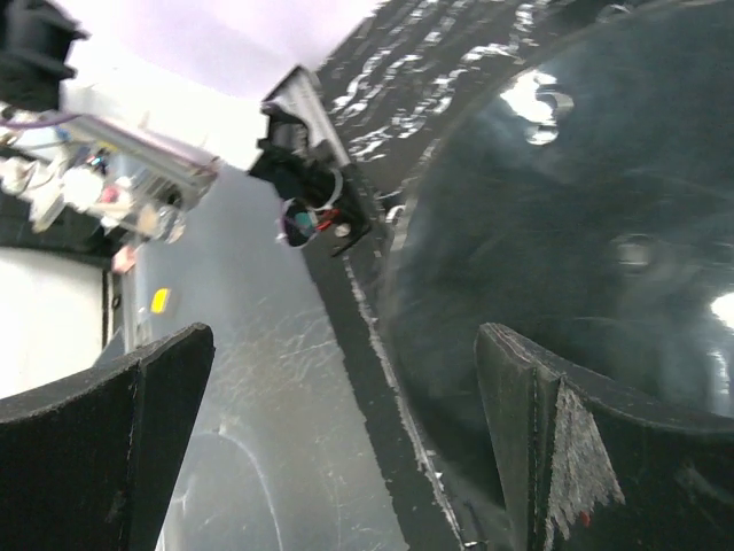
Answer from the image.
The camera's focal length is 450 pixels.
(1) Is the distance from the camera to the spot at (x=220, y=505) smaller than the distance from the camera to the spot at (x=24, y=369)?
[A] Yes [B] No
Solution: [A]
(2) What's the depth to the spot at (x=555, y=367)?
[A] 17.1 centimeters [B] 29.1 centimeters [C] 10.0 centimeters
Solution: [C]
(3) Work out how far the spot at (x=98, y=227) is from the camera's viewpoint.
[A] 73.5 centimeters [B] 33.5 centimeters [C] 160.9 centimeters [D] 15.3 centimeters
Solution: [C]
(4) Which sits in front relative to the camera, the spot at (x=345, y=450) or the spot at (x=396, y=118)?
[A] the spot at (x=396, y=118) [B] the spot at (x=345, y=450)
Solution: [B]
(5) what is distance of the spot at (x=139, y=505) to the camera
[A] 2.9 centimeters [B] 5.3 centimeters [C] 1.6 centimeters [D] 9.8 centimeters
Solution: [D]
